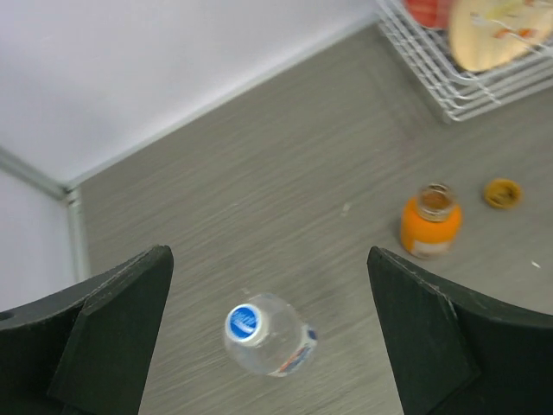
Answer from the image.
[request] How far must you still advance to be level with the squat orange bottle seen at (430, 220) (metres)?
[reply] 0.138 m
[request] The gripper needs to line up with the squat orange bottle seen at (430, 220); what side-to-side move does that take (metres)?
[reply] right: 0.167 m
